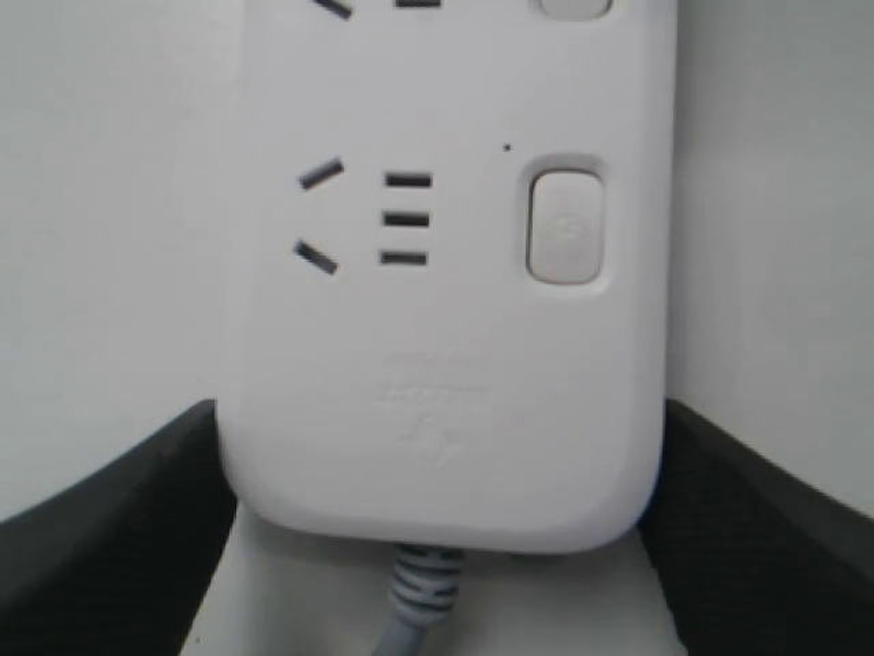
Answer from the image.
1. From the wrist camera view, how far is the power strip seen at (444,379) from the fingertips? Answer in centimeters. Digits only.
2.6
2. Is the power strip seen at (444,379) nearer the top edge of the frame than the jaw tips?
yes
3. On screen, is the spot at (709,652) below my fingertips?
yes
